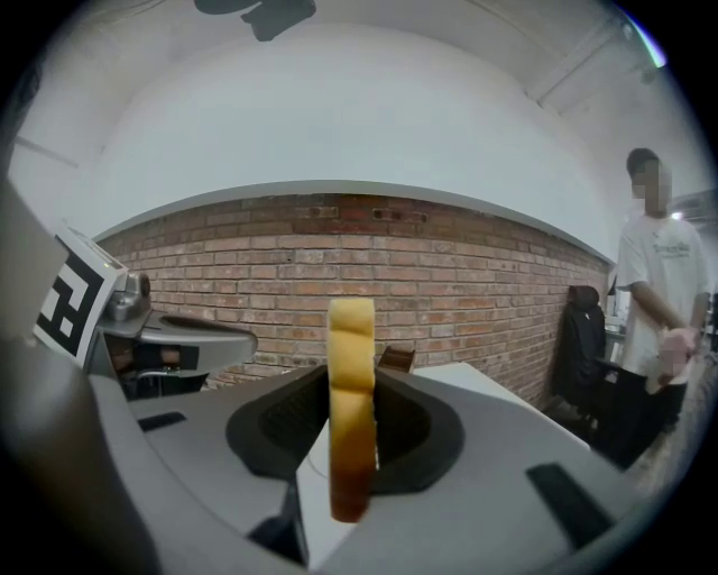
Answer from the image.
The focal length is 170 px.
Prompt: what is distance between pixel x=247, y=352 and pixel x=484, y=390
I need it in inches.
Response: Roughly 27.0 inches.

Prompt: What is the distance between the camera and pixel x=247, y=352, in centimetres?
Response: Roughly 13.2 centimetres.

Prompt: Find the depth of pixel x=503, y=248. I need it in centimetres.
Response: Roughly 65.8 centimetres.

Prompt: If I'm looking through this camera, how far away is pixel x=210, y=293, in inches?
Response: Roughly 23.2 inches.

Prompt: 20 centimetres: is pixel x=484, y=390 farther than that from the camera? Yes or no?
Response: Yes.

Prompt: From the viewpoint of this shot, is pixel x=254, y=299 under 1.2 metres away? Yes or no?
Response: Yes.

